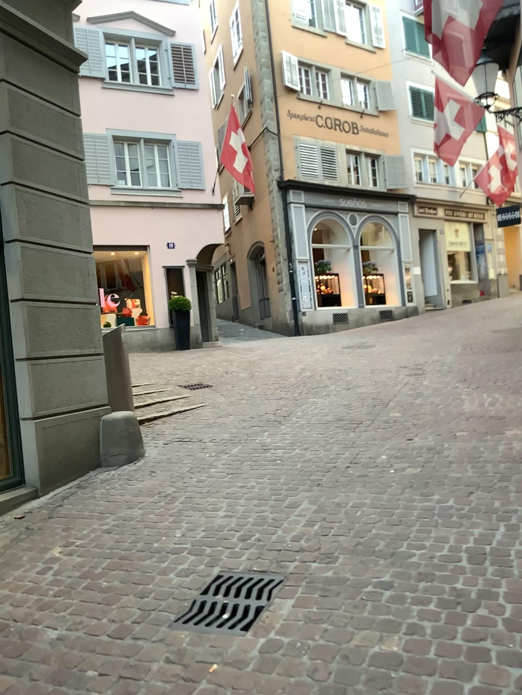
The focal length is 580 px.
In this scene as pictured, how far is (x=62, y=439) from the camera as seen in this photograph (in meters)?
4.91

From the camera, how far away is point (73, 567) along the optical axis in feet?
10.4

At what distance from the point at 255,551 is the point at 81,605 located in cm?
92

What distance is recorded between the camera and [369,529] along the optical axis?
317cm

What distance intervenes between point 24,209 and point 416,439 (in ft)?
12.3

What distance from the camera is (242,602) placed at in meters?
2.58

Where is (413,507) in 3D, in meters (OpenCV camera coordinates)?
(0.90, 0.98, 3.37)

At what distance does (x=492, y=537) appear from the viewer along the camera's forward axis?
2852 millimetres

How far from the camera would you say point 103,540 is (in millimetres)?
3496

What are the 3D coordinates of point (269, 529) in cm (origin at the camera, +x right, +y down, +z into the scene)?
(5, 111, 338)

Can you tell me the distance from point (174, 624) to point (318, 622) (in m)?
0.63

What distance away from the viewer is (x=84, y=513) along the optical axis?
4016mm

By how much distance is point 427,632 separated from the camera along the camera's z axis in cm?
216

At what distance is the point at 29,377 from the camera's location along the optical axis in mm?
4598

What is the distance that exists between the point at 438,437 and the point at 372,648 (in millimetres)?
2931

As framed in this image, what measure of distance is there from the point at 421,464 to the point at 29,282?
337 cm

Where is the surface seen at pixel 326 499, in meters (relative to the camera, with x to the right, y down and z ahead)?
(0.43, 1.03, 3.72)
